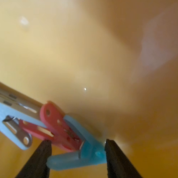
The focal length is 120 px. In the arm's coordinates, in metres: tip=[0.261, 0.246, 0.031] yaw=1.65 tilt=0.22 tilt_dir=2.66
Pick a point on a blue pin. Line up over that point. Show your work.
Blue pin: pixel (89, 153)
Where the gripper would land: (77, 143)
Gap right in the image ~ 0.008 m
Gap up in the image ~ -0.001 m
Image right, in the arm's axes = (cos(yaw), sin(yaw)) = (cos(1.65), sin(1.65)) = (-0.079, 0.997)
Image up, in the arm's axes = (-sin(yaw), cos(yaw)) = (-0.997, -0.079)
Move = gap right * image right + gap up * image up = 0.008 * (-0.079, 0.997) + (-0.001) * (-0.997, -0.079) = (0.000, 0.008) m
Target = tip + move = (0.261, 0.246) + (0.000, 0.008) = (0.261, 0.254) m
Length of the move = sqrt(0.000**2 + 0.008**2) = 0.008 m
Already lined up (within 0.02 m)? 0.008 < 0.02, so yes
